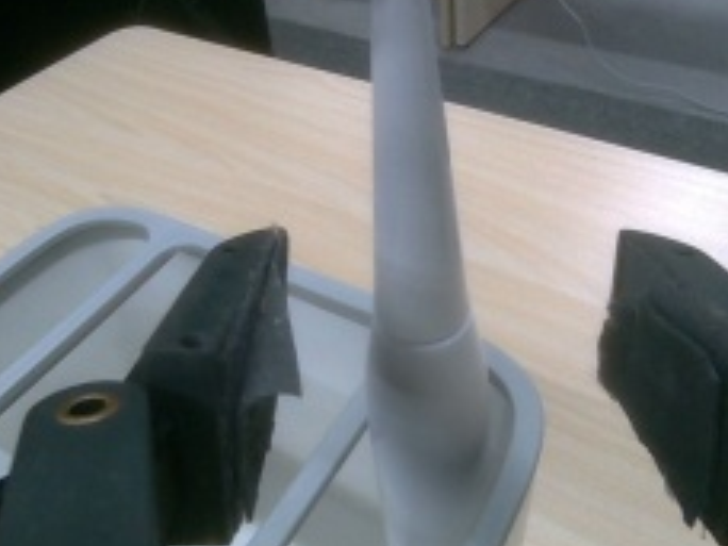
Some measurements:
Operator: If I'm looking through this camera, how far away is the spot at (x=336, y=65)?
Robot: 158.9cm.
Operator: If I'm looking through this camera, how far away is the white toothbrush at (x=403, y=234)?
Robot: 9.9cm.
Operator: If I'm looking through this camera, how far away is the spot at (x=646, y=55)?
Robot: 152.4cm.
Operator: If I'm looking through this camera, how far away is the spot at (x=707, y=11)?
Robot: 163.8cm.
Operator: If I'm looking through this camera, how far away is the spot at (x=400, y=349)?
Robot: 11.2cm.
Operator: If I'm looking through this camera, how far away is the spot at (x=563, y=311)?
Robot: 30.2cm.
